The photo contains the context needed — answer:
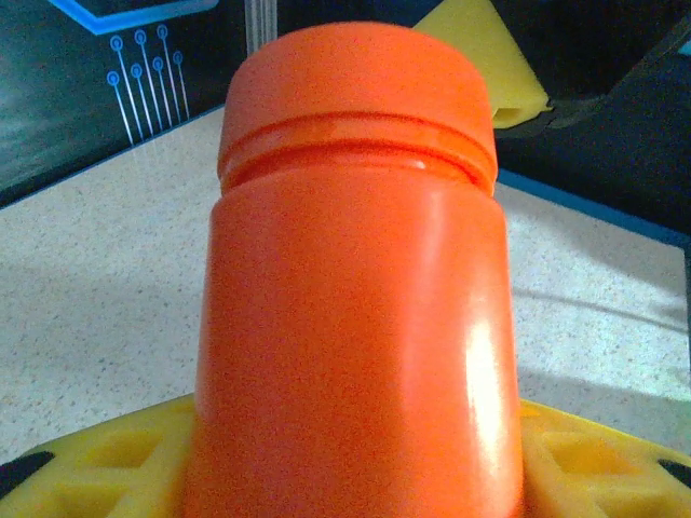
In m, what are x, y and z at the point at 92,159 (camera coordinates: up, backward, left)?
(0.135, -0.566, 0.344)

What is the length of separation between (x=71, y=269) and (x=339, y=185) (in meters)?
0.454

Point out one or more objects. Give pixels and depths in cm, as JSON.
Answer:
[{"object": "orange bottle", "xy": [356, 324], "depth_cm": 5.0}]

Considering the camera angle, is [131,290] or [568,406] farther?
[131,290]

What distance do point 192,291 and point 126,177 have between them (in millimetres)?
227

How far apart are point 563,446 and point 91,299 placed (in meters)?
0.425

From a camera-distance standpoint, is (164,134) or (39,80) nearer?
(39,80)

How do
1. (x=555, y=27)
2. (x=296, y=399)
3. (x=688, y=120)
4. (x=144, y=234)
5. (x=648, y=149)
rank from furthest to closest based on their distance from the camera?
1. (x=648, y=149)
2. (x=688, y=120)
3. (x=144, y=234)
4. (x=555, y=27)
5. (x=296, y=399)

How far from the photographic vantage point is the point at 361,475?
4.8cm

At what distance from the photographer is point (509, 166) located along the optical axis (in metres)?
0.646

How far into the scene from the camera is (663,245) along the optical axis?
53.2cm

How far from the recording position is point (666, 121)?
51.3 centimetres

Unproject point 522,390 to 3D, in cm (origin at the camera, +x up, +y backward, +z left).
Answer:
(-11.4, -36.2, -15.3)

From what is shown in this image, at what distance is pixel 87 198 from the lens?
1.629ft

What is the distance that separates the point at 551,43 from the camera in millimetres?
148

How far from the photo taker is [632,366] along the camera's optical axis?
39.0cm

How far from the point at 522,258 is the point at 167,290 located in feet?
1.273

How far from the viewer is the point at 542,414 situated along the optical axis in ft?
0.233
